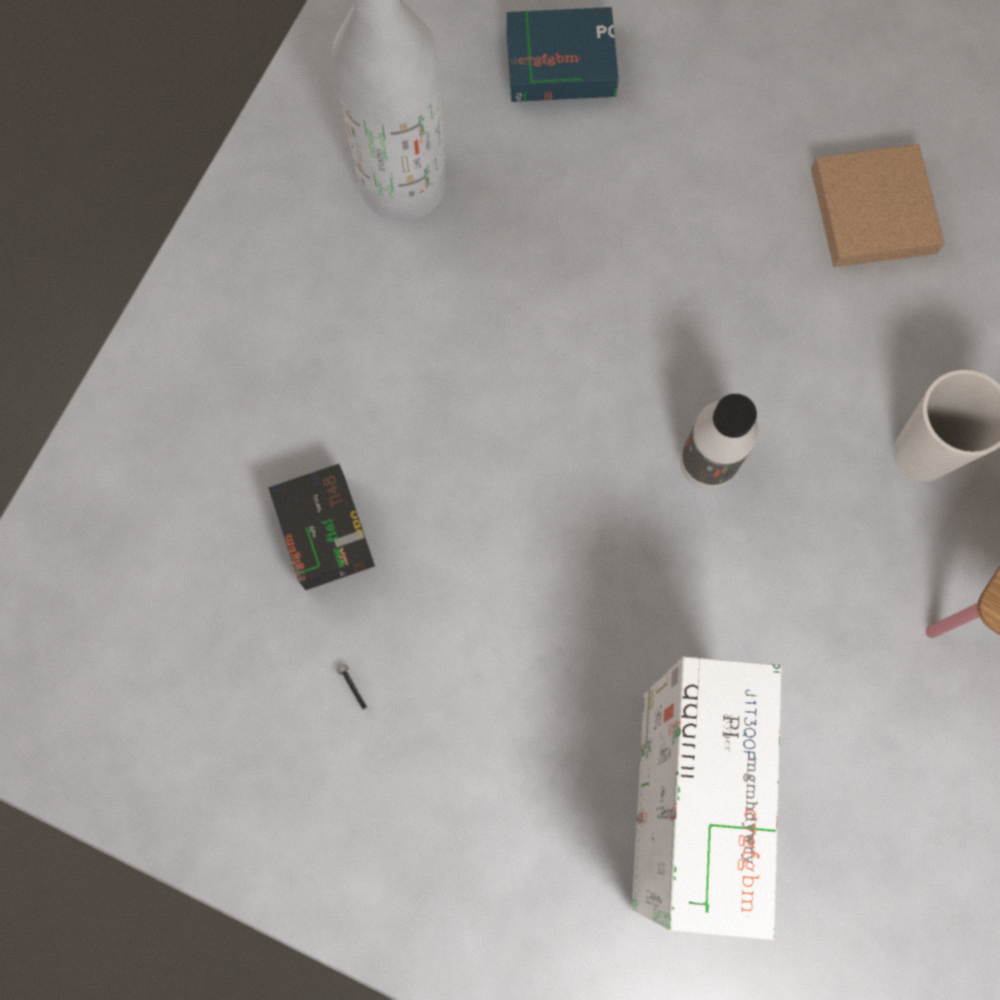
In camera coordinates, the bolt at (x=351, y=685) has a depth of 96.8 centimeters.
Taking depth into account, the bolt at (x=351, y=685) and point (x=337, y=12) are 60.8 centimeters apart.
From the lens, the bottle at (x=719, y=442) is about 92.2 centimeters away.
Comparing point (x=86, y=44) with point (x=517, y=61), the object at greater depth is point (x=86, y=44).
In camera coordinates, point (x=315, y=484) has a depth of 97.7 centimeters.
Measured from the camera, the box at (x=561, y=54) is 109.0 centimeters away.
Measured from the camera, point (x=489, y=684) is 97.5 centimeters away.
